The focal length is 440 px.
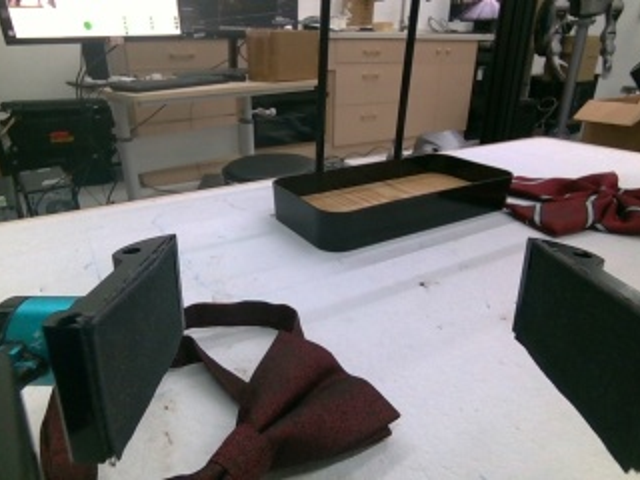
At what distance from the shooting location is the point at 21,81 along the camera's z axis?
8.072ft

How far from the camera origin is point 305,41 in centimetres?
161.4

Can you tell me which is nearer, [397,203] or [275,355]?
[275,355]

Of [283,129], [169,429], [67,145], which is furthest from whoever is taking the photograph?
[283,129]

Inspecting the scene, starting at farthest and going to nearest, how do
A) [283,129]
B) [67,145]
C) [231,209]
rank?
[283,129] > [67,145] > [231,209]

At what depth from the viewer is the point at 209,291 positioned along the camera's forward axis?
0.847 ft

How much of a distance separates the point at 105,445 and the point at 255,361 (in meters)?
0.134

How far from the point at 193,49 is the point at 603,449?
2575 mm

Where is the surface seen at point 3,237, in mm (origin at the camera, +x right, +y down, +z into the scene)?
(-248, -2, 329)

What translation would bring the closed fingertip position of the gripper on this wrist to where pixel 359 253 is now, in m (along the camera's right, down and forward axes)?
(0.021, 0.002, 0.192)

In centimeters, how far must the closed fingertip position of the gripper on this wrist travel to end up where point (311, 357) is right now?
7.1

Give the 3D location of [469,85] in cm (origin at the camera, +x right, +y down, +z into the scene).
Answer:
(111.5, -116.4, 328.5)

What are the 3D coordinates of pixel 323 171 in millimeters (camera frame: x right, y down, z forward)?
(2, -62, 388)

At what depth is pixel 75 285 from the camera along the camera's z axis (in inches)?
10.37

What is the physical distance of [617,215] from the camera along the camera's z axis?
0.355m

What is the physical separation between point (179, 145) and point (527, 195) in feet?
5.589

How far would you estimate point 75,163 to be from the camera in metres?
2.374

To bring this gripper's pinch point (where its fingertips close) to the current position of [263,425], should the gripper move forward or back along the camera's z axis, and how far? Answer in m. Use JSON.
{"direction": "forward", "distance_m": 0.025}

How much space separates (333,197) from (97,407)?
32.8 centimetres

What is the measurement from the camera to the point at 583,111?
6.994 feet

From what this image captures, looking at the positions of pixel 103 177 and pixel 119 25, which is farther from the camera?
pixel 103 177

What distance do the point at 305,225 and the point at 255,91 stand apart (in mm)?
1303

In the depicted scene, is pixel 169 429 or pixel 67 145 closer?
pixel 169 429

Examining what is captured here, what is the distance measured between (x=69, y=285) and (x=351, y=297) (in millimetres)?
174

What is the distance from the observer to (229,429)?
166mm

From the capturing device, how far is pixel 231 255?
0.303m

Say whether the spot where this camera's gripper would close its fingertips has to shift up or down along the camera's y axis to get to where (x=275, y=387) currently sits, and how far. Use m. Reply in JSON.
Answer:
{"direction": "down", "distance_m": 0.044}
